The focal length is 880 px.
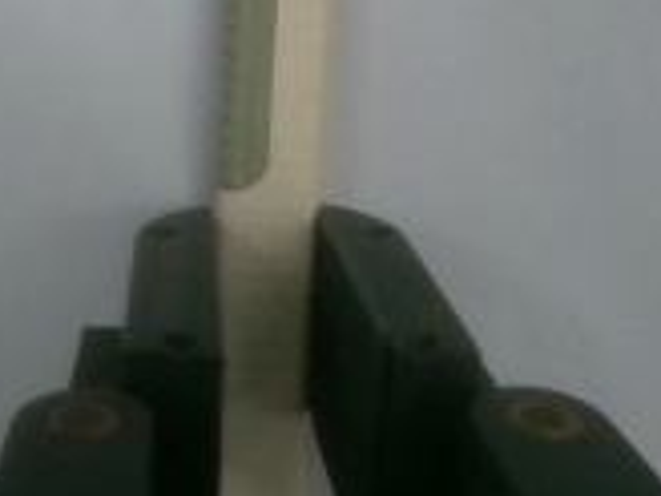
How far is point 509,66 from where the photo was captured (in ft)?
0.367

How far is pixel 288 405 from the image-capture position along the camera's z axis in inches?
3.66

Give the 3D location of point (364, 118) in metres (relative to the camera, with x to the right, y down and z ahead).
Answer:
(0.004, -0.015, 0.107)

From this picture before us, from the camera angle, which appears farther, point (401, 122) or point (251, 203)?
point (401, 122)

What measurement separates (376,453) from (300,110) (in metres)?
0.036

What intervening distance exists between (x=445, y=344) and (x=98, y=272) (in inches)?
2.00

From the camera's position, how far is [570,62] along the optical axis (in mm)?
113

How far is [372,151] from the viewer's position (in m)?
0.107

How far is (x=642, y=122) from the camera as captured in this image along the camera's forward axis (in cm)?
11.6

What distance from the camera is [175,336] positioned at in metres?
0.070

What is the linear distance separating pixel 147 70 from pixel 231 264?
1.16 inches

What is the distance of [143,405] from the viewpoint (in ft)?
0.220

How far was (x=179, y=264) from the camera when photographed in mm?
81

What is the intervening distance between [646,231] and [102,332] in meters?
0.071

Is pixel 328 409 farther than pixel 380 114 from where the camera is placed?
No

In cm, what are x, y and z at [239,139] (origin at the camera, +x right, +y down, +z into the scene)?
(-1.0, -1.1, 9.0)

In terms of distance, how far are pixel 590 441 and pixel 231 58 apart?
0.050 metres

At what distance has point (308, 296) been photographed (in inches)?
3.60

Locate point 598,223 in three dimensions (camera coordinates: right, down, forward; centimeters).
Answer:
(3.3, -0.3, 11.7)

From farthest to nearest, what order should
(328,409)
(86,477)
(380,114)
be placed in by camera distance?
(380,114) → (328,409) → (86,477)

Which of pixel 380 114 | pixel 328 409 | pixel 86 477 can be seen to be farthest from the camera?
pixel 380 114

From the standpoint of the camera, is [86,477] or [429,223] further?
[429,223]

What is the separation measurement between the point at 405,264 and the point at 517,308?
0.038 meters
